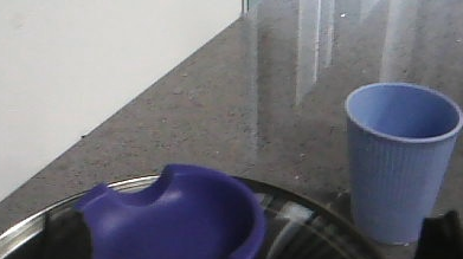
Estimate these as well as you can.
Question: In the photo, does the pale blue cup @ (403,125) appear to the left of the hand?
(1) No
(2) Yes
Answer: 1

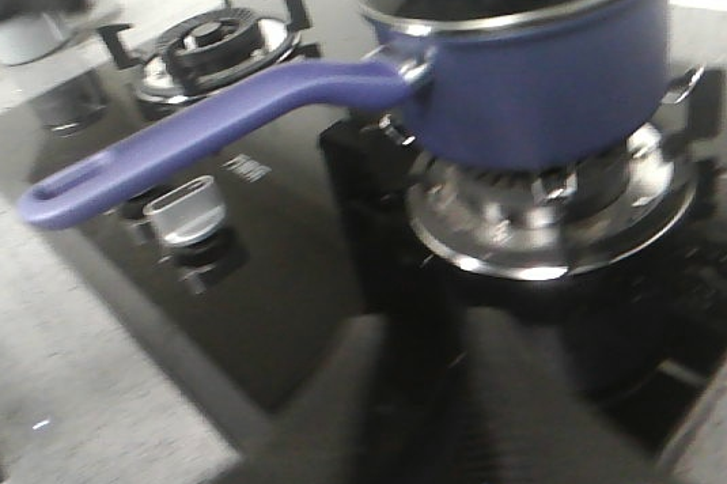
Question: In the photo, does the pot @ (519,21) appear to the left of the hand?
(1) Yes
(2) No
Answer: 2

